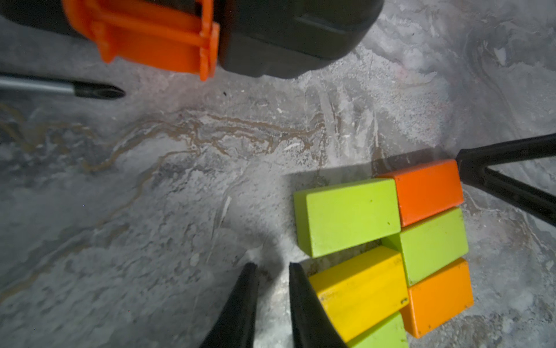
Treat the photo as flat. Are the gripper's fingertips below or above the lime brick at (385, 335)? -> Above
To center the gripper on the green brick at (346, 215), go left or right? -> right
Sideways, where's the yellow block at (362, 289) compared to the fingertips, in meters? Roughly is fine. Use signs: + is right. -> +0.05
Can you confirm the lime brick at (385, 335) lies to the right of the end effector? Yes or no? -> Yes
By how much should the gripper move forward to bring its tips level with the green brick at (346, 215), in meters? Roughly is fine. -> 0.02
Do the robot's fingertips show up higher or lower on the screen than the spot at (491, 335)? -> Higher
